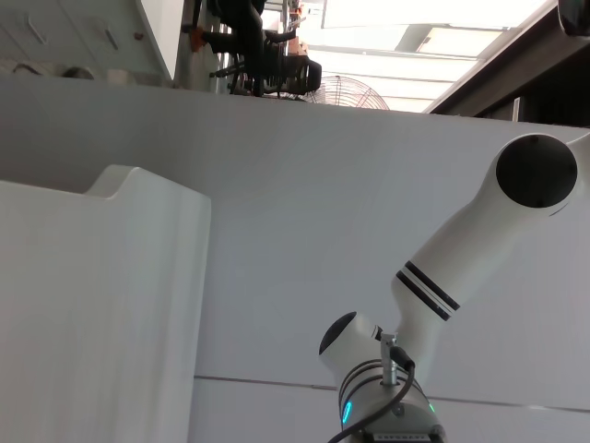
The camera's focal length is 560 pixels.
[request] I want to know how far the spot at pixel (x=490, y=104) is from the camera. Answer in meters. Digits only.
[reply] 5.100
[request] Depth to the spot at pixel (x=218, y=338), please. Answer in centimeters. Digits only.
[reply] 76.9
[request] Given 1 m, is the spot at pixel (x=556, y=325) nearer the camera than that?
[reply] yes
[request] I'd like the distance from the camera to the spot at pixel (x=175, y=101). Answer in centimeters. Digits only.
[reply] 75.2
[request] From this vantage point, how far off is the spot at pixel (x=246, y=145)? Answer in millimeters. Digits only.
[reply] 758
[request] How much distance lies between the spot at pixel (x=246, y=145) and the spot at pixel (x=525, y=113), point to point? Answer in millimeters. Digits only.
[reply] 4683
